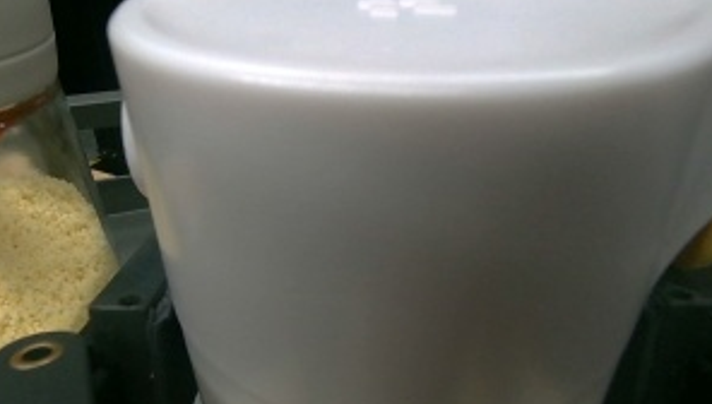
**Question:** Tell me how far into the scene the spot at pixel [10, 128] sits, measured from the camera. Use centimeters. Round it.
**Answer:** Roughly 9 centimeters.

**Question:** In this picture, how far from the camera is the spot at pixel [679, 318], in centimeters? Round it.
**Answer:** Roughly 7 centimeters.

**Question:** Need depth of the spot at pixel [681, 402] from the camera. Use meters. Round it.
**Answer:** Roughly 0.07 meters.

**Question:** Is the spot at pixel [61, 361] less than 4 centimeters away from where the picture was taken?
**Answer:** No.

